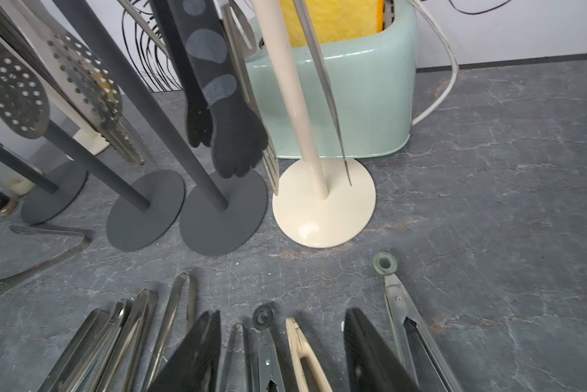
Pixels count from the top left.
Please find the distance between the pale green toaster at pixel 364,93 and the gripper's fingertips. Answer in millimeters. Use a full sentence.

Distance from the claw tips to the pale green toaster at pixel 364,93 is estimated at 255 millimeters.

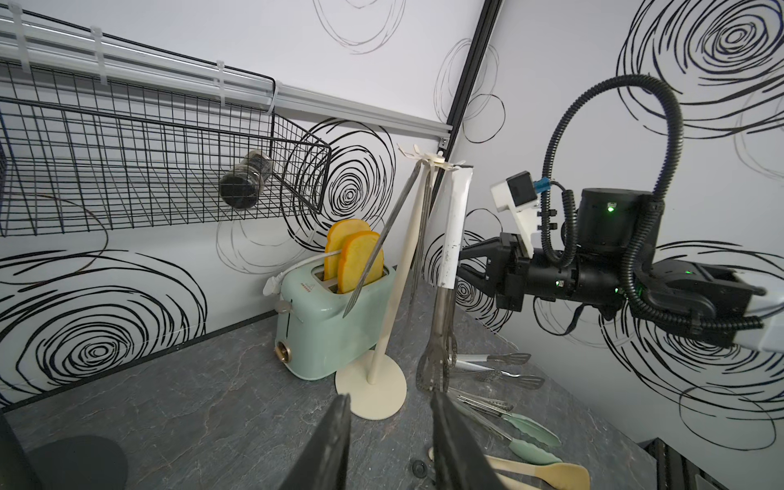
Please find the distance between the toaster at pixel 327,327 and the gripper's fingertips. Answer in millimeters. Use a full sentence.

Distance from the claw tips to the toaster at pixel 327,327 is estimated at 364 millimeters.

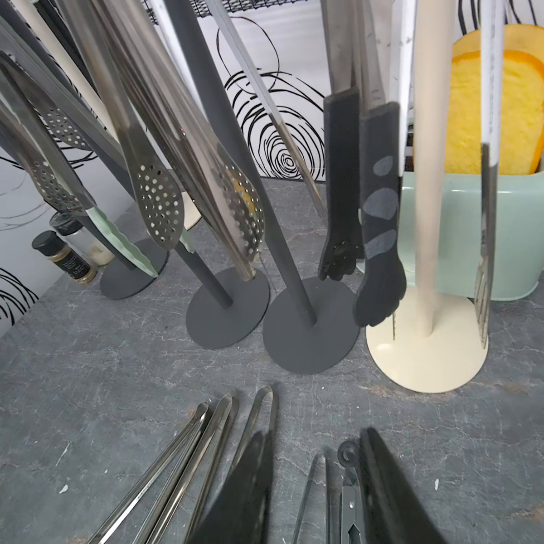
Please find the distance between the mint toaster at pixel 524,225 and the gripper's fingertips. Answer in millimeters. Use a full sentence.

Distance from the claw tips to the mint toaster at pixel 524,225 is estimated at 281 millimeters.

